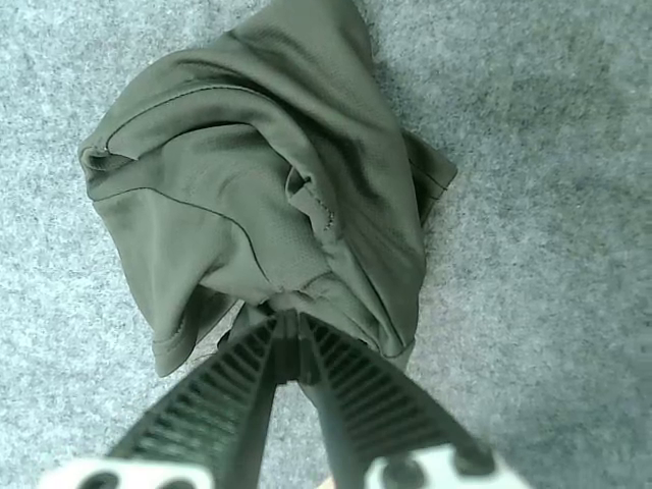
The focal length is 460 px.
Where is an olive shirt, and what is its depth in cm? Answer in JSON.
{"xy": [256, 183], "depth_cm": 18.7}
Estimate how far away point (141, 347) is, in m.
0.26
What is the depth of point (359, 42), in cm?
19.5
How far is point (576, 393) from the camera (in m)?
0.24
